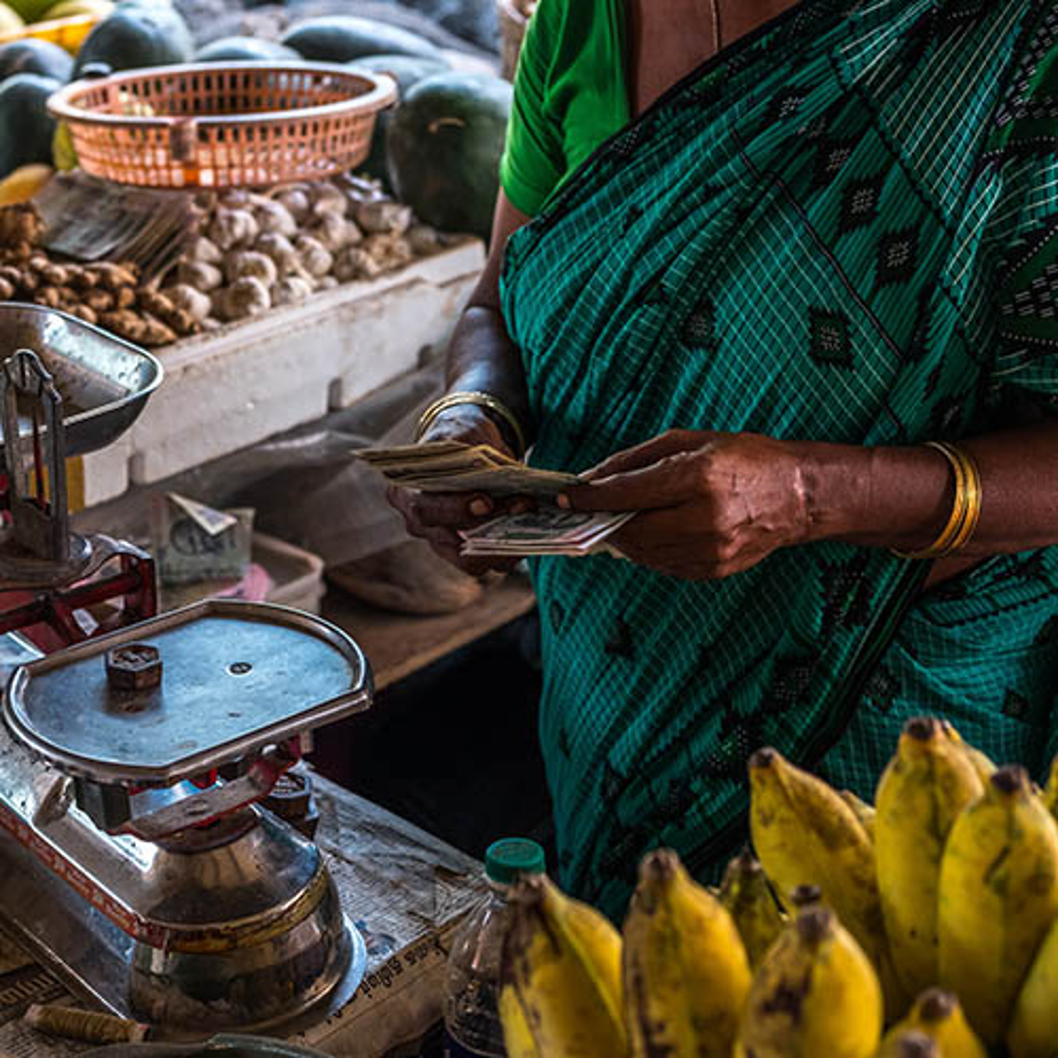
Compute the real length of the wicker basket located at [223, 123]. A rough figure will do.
about 0.3 m
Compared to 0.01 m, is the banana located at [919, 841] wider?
yes
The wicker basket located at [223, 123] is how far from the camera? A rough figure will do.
about 2.0 m
